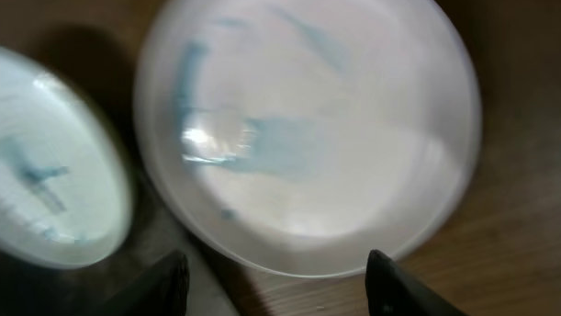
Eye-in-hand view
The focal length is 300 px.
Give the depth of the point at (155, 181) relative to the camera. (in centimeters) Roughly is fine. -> Close to 22 centimeters.
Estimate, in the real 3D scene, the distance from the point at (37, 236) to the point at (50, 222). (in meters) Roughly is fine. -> Best guess: 0.02 meters.
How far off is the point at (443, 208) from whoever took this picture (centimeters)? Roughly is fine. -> Its depth is about 17 centimeters.
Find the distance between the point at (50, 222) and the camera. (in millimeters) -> I'd estimate 259 millimeters.
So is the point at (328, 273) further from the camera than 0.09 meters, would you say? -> Yes
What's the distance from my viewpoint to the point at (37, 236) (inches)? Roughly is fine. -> It's 10 inches away.
